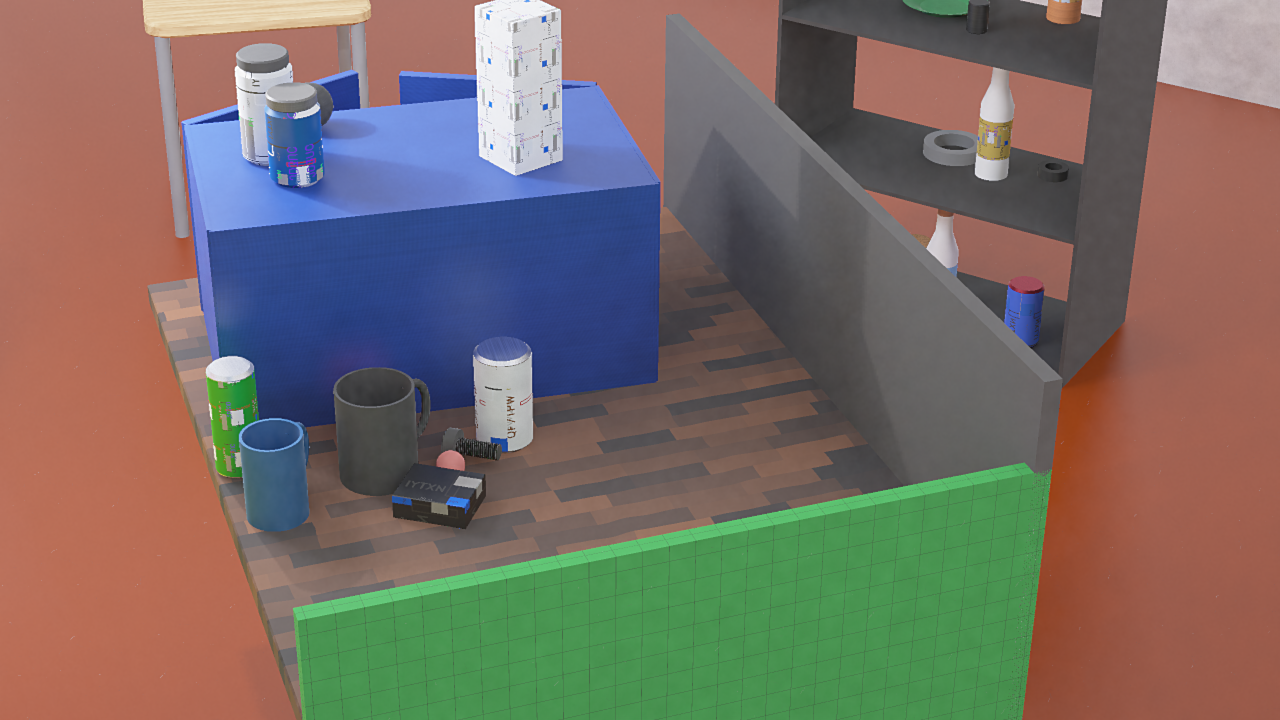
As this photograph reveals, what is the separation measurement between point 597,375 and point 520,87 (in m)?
0.369

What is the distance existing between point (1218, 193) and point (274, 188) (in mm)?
2717

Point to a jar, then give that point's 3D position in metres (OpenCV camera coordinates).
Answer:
(294, 135), at (-0.392, -0.255, 2.485)

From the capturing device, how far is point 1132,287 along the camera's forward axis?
14.084 ft

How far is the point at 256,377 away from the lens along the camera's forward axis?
2.527 metres

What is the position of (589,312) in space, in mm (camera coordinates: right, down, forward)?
(-60, -56, 2600)

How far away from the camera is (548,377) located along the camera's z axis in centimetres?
262.9

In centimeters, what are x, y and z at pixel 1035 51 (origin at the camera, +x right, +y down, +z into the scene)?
(68.5, -53.4, 379.0)

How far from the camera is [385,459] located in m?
2.428

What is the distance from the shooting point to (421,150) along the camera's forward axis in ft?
8.586

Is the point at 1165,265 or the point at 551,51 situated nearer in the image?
the point at 551,51

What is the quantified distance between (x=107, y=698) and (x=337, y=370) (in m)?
0.879

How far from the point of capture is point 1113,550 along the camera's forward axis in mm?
3506

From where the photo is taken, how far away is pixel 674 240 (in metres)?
3.009

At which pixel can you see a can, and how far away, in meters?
[503, 393], 2.485 meters

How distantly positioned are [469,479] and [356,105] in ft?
2.136

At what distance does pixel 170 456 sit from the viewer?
3.729m

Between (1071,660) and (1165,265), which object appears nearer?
(1071,660)

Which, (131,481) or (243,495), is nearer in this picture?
(243,495)
